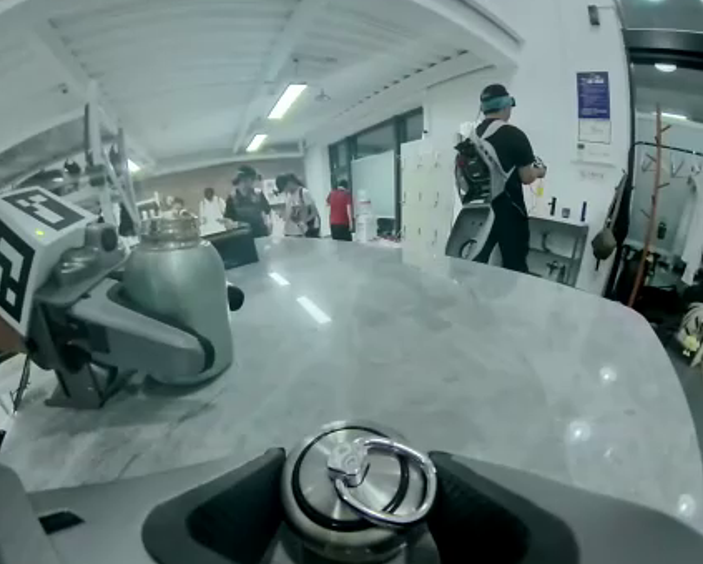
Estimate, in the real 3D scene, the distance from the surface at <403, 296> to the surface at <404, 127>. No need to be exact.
473 cm.
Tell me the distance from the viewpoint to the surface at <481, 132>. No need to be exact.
146 cm.
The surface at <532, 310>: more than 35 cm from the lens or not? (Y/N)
N.
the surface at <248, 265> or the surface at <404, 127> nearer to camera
The surface at <248, 265>.
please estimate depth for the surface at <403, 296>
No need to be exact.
30 cm.
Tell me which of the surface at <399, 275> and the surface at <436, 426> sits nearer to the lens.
The surface at <436, 426>.
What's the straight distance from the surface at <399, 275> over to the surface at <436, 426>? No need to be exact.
28 cm.
